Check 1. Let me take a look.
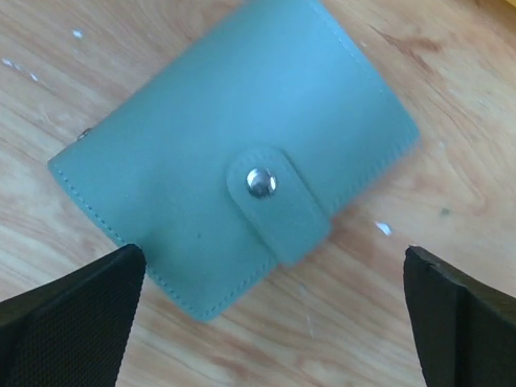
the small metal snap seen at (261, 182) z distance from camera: 146 mm
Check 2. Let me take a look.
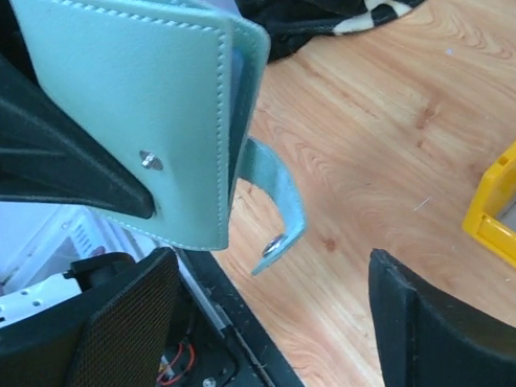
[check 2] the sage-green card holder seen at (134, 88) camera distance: 131 mm
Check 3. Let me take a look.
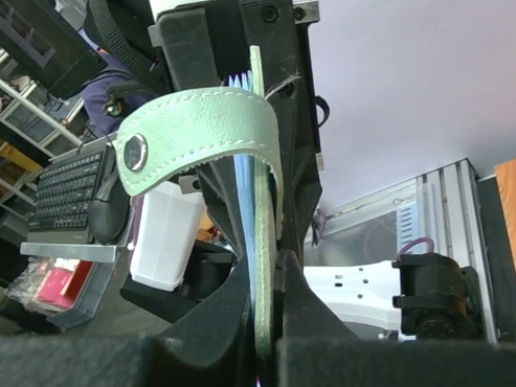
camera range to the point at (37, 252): 798 mm
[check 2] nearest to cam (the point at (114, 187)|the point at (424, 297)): the point at (424, 297)
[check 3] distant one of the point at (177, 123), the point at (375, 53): the point at (375, 53)
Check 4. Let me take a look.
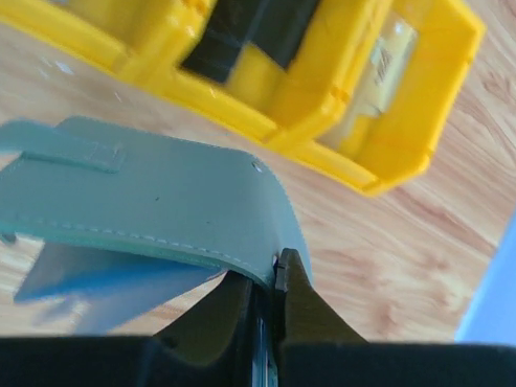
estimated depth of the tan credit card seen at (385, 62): 420 mm
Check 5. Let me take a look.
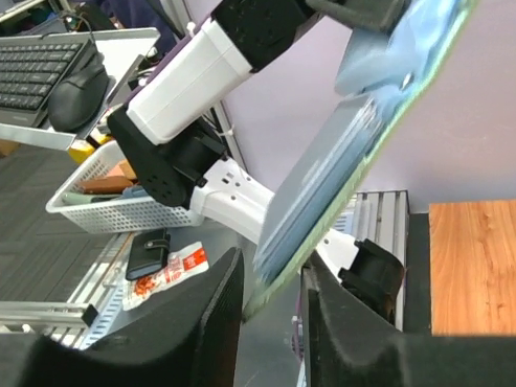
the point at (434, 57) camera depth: 110 mm
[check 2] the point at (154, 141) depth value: 144 mm
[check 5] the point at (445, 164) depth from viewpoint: 743 mm
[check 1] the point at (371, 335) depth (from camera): 179 mm
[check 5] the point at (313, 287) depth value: 105 mm
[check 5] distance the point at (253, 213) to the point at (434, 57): 396 mm
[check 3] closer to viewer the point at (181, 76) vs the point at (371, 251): the point at (181, 76)
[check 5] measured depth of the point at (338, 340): 72 mm
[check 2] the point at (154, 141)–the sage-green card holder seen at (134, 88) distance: 19 mm
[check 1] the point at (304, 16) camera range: 146 mm
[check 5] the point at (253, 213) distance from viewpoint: 500 mm
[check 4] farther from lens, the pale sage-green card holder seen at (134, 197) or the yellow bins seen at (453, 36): the yellow bins
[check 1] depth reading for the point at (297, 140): 148 mm
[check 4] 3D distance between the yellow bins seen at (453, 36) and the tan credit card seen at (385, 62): 63 mm
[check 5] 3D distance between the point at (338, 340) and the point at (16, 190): 3580 mm
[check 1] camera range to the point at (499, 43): 170 mm
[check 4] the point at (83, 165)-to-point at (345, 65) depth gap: 187 mm
